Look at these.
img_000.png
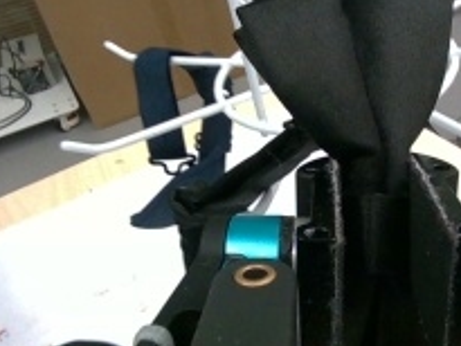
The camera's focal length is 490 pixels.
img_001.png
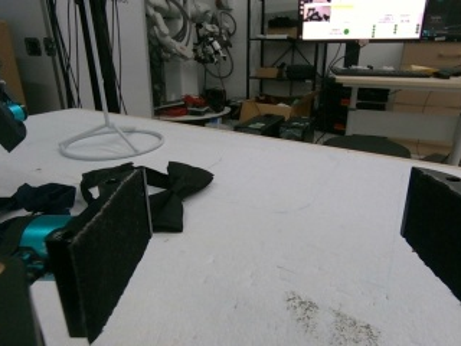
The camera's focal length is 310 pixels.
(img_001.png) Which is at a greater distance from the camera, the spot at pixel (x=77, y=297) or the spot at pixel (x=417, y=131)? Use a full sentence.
Between the spot at pixel (x=77, y=297) and the spot at pixel (x=417, y=131), the greater distance from the camera belongs to the spot at pixel (x=417, y=131).
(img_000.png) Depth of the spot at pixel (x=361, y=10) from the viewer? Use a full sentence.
The z-distance from the camera to the spot at pixel (x=361, y=10) is 82 mm.
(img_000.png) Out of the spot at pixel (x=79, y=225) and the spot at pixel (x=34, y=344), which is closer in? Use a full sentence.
Comparing the spot at pixel (x=79, y=225) and the spot at pixel (x=34, y=344), the smaller distance from the camera belongs to the spot at pixel (x=34, y=344).
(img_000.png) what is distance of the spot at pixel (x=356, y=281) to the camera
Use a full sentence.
The camera sees the spot at pixel (x=356, y=281) at a depth of 87 mm.
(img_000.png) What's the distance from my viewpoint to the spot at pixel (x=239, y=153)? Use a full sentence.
The distance between the camera and the spot at pixel (x=239, y=153) comes out to 521 mm.
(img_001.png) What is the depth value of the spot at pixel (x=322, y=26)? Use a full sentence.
The distance between the lens and the spot at pixel (x=322, y=26) is 1583 mm.
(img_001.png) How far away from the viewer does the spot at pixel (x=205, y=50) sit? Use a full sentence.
The camera sees the spot at pixel (x=205, y=50) at a depth of 2939 mm.
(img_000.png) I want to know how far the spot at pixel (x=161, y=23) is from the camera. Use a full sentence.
Looking through the camera, the spot at pixel (x=161, y=23) is about 1883 mm away.
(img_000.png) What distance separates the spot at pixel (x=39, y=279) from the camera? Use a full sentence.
From the look of it, the spot at pixel (x=39, y=279) is 443 mm from the camera.
